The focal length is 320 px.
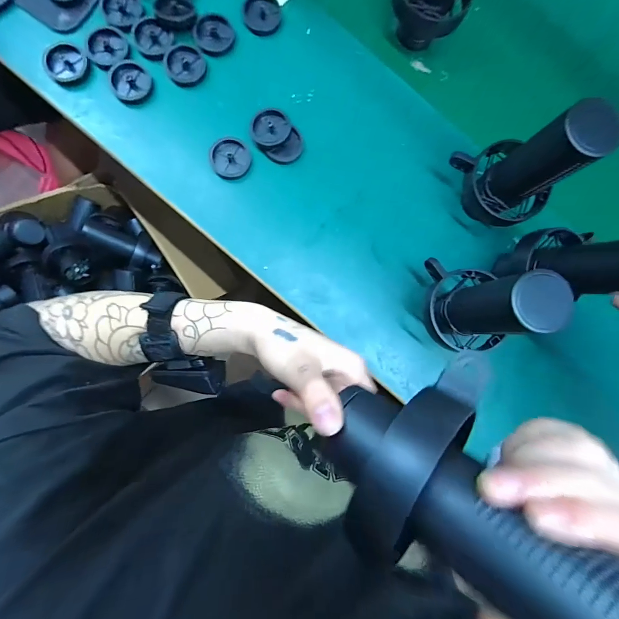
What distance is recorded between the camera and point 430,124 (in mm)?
441

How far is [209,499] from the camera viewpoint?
21.2cm

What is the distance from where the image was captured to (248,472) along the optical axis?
0.799ft

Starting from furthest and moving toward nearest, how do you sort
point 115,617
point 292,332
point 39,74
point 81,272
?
point 81,272, point 39,74, point 292,332, point 115,617

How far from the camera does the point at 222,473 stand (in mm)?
236

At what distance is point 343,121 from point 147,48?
0.904 feet

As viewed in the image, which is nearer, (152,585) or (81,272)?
(152,585)

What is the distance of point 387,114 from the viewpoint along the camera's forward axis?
444 millimetres

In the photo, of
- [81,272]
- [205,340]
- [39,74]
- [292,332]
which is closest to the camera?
[292,332]

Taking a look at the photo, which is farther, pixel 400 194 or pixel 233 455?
pixel 400 194

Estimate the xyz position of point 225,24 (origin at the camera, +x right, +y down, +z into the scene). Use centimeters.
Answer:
(-11.4, -38.5, 43.1)

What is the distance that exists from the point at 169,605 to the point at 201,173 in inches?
16.97

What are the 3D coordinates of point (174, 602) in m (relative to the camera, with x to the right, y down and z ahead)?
(-0.066, 0.143, 0.156)

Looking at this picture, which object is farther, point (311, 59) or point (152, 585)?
point (311, 59)

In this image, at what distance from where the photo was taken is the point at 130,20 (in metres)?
0.42

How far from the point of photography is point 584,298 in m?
0.35

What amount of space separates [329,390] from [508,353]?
0.39m

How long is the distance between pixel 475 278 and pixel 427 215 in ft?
0.39

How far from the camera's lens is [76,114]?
1.349 ft

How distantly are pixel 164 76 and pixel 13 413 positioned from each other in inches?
17.12

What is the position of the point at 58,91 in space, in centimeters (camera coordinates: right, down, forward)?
(-32.4, -28.2, 41.4)

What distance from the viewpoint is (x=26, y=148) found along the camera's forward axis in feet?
2.69

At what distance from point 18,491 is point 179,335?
13.2 centimetres
